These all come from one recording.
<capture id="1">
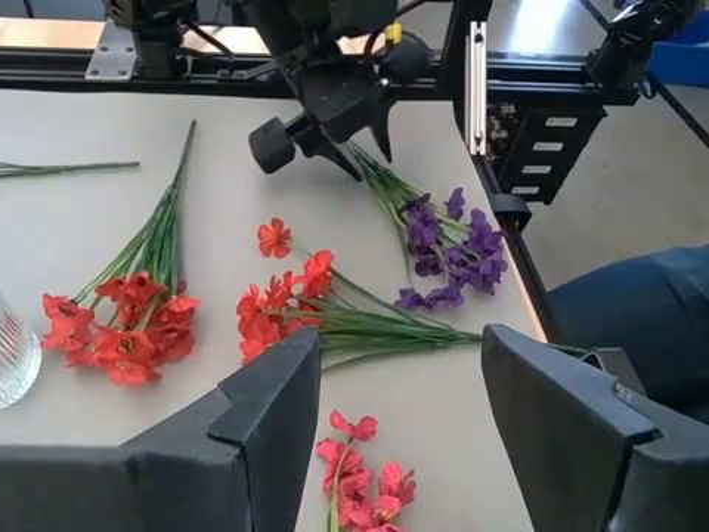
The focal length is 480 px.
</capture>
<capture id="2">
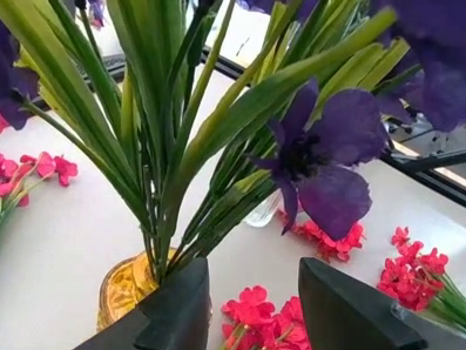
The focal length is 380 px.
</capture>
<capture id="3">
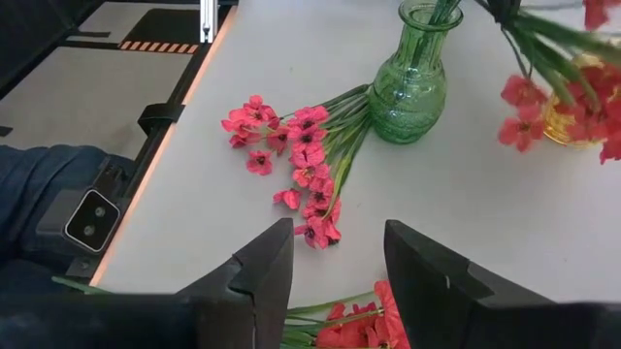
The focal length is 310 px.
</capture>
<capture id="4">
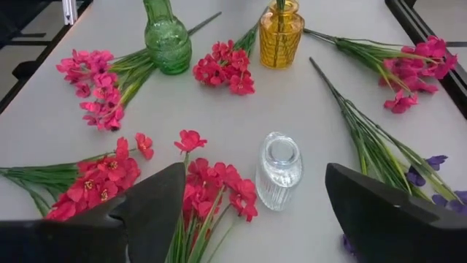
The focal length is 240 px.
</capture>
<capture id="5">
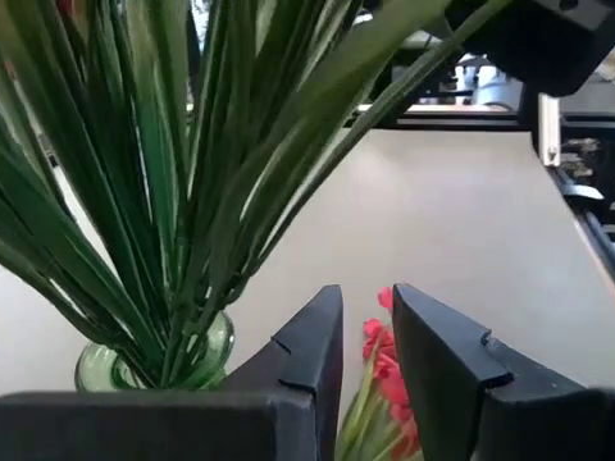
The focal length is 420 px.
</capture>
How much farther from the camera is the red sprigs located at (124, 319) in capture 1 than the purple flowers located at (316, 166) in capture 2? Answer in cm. 26.4
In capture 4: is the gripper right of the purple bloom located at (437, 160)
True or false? False
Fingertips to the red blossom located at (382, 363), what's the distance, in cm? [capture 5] 17.8
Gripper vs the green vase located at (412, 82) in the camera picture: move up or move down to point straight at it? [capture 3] up
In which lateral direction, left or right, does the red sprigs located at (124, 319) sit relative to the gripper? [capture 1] left
